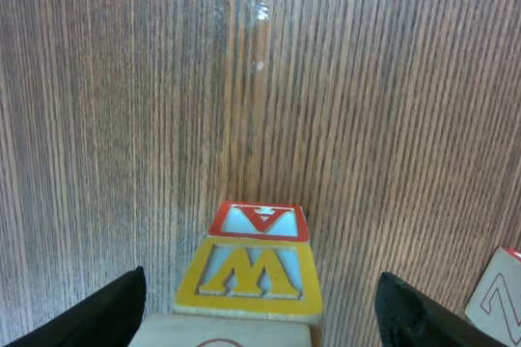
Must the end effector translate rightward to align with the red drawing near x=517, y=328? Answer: Yes.
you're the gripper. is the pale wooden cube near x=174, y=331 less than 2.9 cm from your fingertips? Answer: No.
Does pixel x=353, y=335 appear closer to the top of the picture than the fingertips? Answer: No.
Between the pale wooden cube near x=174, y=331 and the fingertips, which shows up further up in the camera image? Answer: The fingertips.
